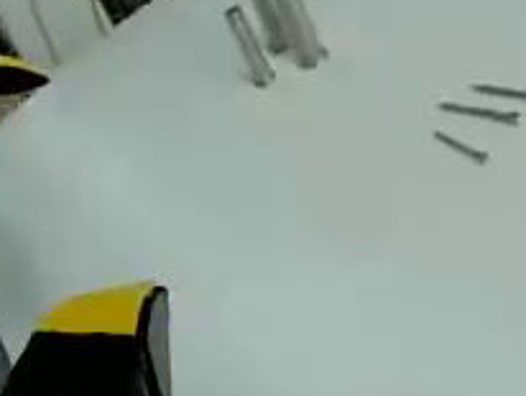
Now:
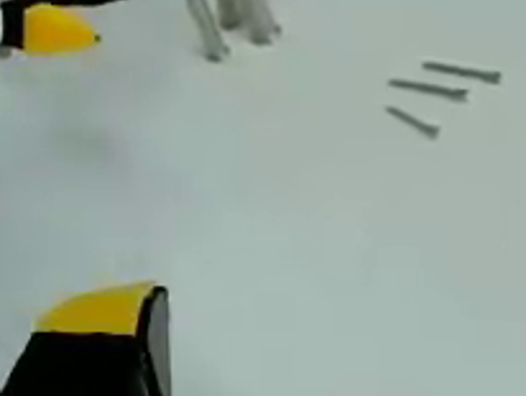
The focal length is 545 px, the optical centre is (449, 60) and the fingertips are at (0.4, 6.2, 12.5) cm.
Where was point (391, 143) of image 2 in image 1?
[437, 168]
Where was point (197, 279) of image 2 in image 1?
[235, 295]
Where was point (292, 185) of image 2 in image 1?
[335, 209]
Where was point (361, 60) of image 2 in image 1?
[409, 81]
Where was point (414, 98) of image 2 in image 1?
[464, 122]
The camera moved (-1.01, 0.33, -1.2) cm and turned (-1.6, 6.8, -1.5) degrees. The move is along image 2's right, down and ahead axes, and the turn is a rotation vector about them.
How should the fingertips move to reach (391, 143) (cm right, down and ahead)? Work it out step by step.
Same point in image 1: (437, 168)
Lens distortion: too large to triangulate
Depth by eye: about 29.6 cm
Right of the camera = (x - centre x) * depth / focal length = (391 - 449) * 29.6 / 545 = -3.2 cm
Down from the camera = (y - centre y) * depth / focal length = (143 - 60) * 29.6 / 545 = 4.5 cm
Offset = (right, down, depth) - fingertips = (-3.2, 4.5, 29.6) - (0.4, 6.2, 12.5) = (-3.6, -1.7, 17.1) cm
Between the fingers? no
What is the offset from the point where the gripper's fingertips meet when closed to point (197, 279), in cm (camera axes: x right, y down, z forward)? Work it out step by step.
Same point in image 1: (235, 295)
Lens distortion: too large to triangulate
Depth by eye: about 23.2 cm
Right of the camera: about -12.4 cm
Down from the camera: about 10.8 cm
Offset = (right, down, depth) - fingertips = (-12.4, 10.8, 23.2) - (0.4, 6.2, 12.5) = (-12.8, 4.6, 10.7) cm
Between the fingers? no
